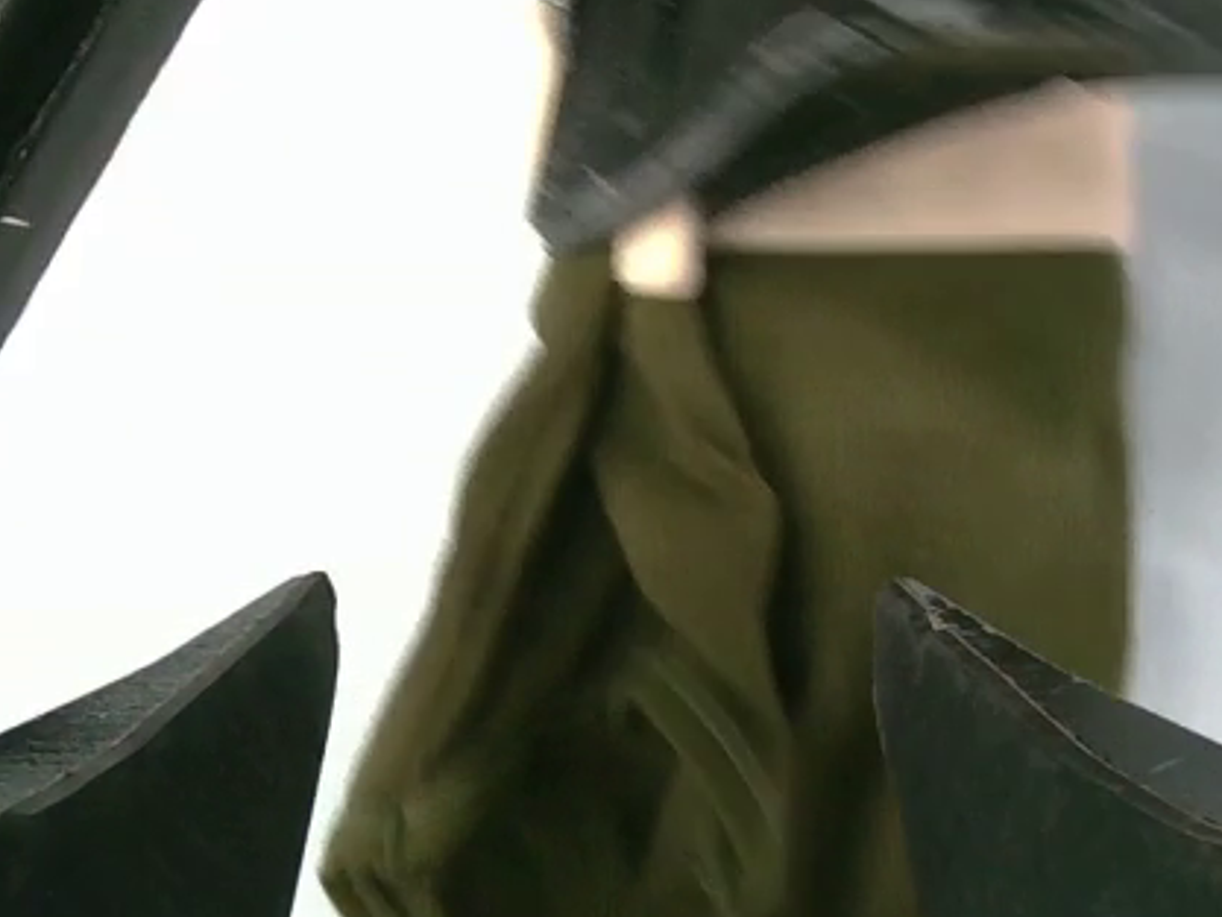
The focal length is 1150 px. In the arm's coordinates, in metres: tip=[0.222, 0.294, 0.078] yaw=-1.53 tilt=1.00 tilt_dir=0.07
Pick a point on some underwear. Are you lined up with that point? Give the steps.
Underwear: at (830, 646)
Going straight down, the gripper lands at: (614, 605)
Offset right in the image: about 0.034 m
Offset up in the image: about -0.006 m
Image right, in the arm's axes = (cos(yaw), sin(yaw)) = (cos(-1.53), sin(-1.53)) = (0.041, -0.999)
Image up, in the arm's axes = (-sin(yaw), cos(yaw)) = (0.999, 0.041)
Move = offset right * image right + offset up * image up = 0.034 * (0.041, -0.999) + (-0.006) * (0.999, 0.041) = (-0.005, -0.034) m
Target = tip + move = (0.222, 0.294) + (-0.005, -0.034) = (0.217, 0.260) m
Distance to move = sqrt((-0.005)^2 + (-0.034)^2) = 0.034 m
Lined up (within 0.02 m)? 0.034 >= 0.02, so no
